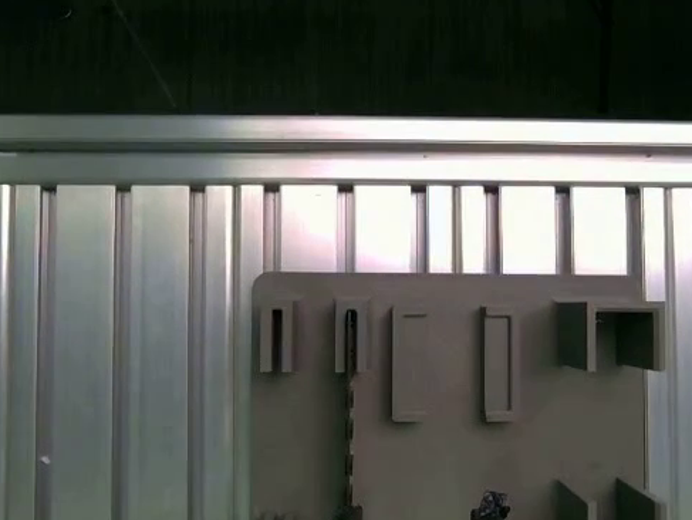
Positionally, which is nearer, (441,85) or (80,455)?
(80,455)

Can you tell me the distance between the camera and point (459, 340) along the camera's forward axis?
0.291 m

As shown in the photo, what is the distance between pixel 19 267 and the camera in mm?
305

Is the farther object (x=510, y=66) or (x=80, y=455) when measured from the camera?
(x=510, y=66)

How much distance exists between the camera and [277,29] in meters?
1.149

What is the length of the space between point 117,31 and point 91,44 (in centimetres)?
5.7

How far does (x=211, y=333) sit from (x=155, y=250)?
0.053 meters

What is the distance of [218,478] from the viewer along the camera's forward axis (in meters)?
0.295

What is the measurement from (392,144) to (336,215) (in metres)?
0.050

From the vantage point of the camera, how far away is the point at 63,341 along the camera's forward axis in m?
0.302

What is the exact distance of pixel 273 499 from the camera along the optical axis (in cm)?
28.7

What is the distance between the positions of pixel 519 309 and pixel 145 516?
0.225m

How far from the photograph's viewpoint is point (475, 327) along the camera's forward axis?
0.957 ft

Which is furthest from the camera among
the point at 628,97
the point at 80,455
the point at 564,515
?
the point at 628,97

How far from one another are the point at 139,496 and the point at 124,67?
3.440 feet

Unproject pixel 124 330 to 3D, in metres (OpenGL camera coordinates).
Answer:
(-0.117, -0.037, -0.302)

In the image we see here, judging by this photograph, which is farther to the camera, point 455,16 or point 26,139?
point 455,16

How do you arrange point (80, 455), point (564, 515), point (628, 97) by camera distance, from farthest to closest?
point (628, 97)
point (80, 455)
point (564, 515)

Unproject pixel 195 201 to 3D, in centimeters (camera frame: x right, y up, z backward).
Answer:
(-8.1, 3.2, -31.0)

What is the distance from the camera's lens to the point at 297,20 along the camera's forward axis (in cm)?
114.9

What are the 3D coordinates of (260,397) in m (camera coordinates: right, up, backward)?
(-0.044, -0.071, -0.292)

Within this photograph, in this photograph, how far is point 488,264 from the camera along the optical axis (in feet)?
0.990

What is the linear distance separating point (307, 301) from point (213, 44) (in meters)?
0.996
